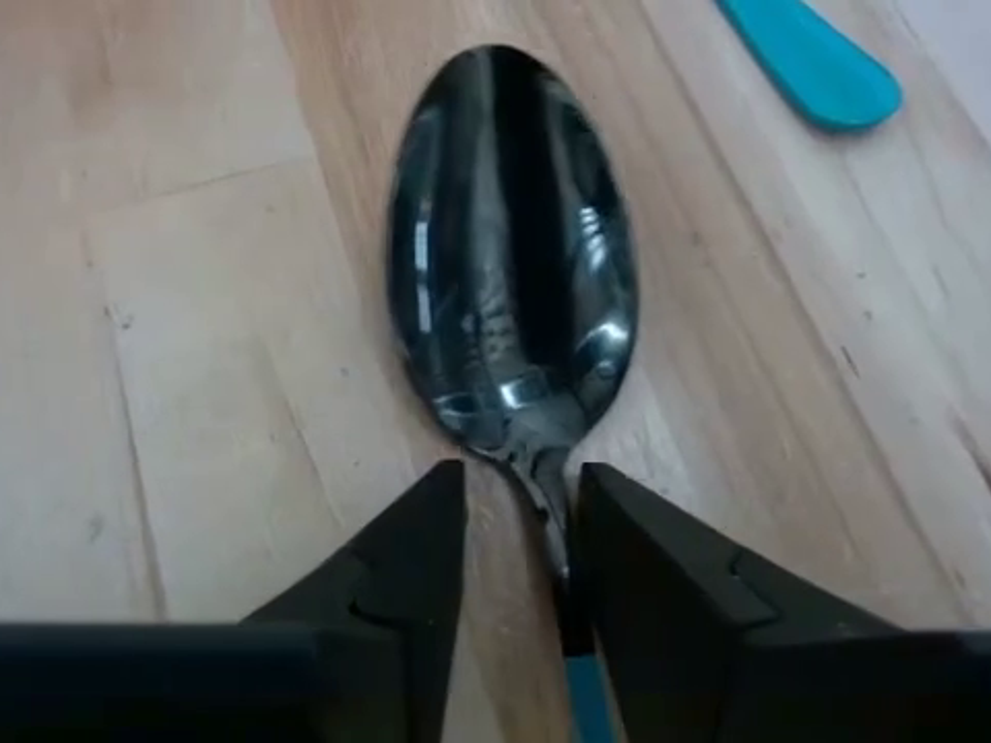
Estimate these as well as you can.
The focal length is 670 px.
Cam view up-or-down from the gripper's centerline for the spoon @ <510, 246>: up
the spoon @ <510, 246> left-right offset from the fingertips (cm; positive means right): -0.4
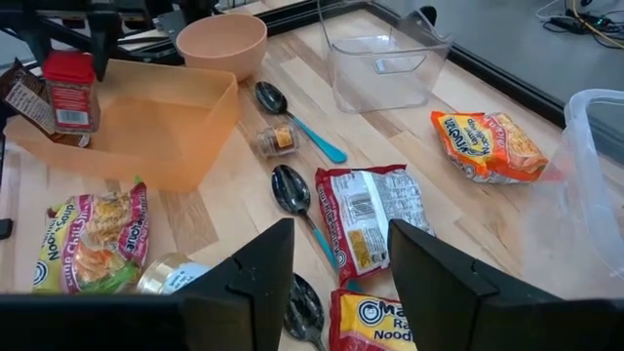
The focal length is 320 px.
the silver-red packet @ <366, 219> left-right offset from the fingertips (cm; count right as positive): +4.5
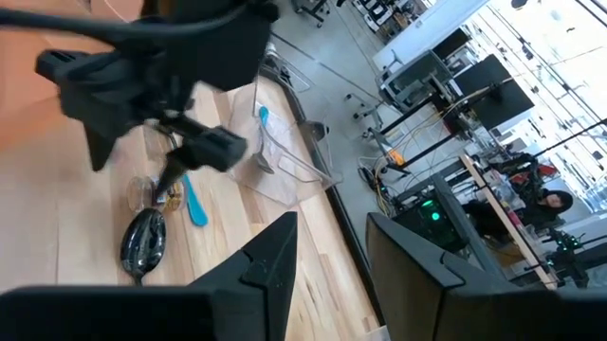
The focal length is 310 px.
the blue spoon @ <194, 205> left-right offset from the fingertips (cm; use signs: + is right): -14.9
